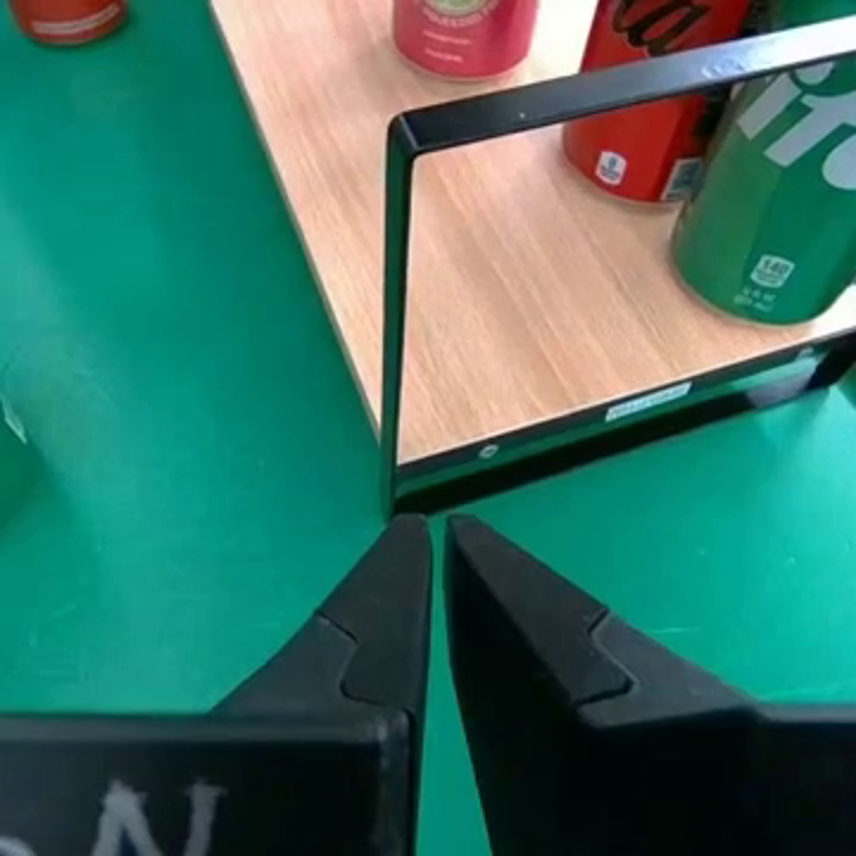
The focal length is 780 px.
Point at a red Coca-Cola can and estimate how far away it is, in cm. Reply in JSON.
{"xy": [462, 36], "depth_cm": 32.6}
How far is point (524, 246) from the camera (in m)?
0.30
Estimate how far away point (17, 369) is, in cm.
32.7
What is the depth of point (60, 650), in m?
0.27
